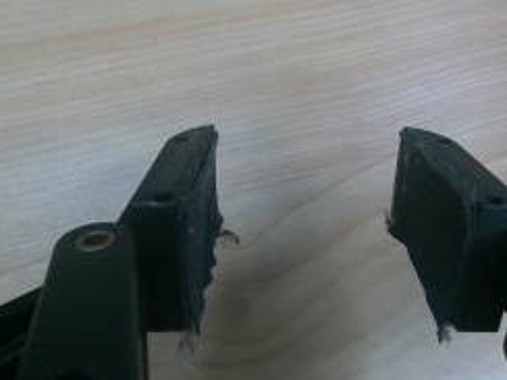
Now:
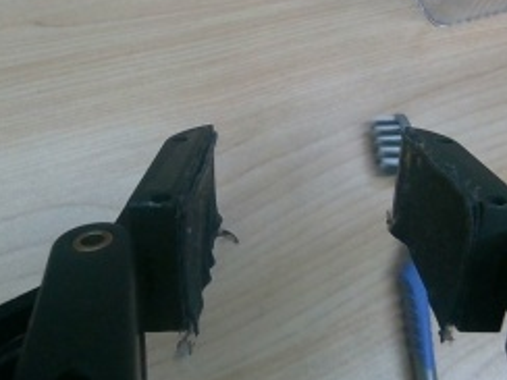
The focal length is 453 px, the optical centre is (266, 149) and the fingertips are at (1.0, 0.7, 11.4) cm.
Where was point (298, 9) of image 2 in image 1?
out of view
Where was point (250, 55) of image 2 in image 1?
[397, 29]
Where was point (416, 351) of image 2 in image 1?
out of view
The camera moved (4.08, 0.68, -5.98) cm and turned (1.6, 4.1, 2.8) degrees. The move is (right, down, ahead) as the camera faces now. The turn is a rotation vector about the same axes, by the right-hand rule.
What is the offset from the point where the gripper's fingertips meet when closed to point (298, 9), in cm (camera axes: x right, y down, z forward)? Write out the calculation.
Same point in image 1: out of view, so can't triangulate
Estimated depth ≈ 23.9 cm
Right of the camera = (x - centre x) × depth / focal length = (298 - 266) × 23.9 / 453 = 1.7 cm
Down from the camera = (y - centre y) × depth / focal length = (9 - 149) × 23.9 / 453 = -7.4 cm
Offset = (right, down, depth) - fingertips = (1.7, -7.4, 23.9) - (1.0, 0.7, 11.4) = (0.7, -8.1, 12.5) cm
If I closed now, would that point be between the fingertips? no
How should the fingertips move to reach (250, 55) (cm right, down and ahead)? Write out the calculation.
Same point in image 1: (397, 29)
Lens distortion: small
With the camera's turn undone = (397, 29) rotated by (-1.6, -4.1, -2.8) degrees = (356, 39)
Parallax in x = 356 - 250 = 106 px
Pixels from centre = 356 - 266 = 90 px
Depth = (focal length × move right - pixels from centre × move ahead) / parallax = (453 × 4.08 - 90 × (-5.98)) / 106 = (1848.24 - (-538.2)) / 106 = 2386.44 / 106 = 22.5 cm
Right of the camera = (x - centre x) × depth / focal length = (250 - 266) × 22.5 / 453 = -0.8 cm
Down from the camera = (y - centre y) × depth / focal length = (55 - 149) × 22.5 / 453 = -4.7 cm
Offset = (right, down, depth) - fingertips = (-0.8, -4.7, 22.5) - (1.0, 0.7, 11.4) = (-1.8, -5.4, 11.1) cm
If I closed now, would that point be between the fingertips? no
